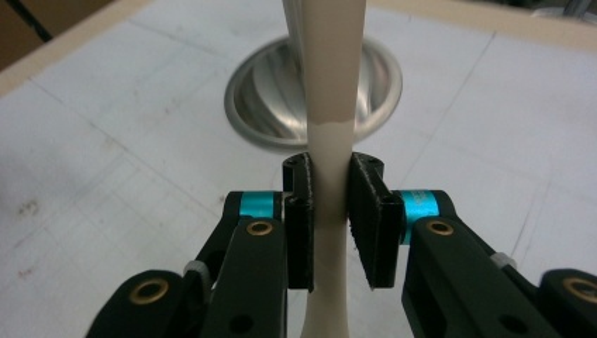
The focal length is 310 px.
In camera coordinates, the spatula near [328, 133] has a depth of 8.5 cm.
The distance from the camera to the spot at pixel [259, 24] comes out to 32.6 cm.
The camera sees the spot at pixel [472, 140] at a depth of 20.3 cm.
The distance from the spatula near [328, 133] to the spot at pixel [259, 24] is 28.5 cm.
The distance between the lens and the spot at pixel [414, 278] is 7.0 cm.
